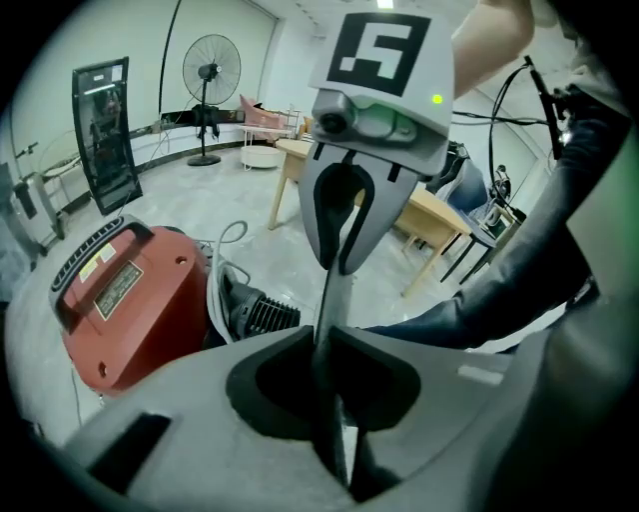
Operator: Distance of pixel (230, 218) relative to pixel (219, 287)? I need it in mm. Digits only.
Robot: 861
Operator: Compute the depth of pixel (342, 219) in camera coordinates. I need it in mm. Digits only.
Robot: 171
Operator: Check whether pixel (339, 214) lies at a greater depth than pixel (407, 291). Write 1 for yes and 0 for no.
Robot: 0
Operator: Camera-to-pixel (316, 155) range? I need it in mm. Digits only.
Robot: 123
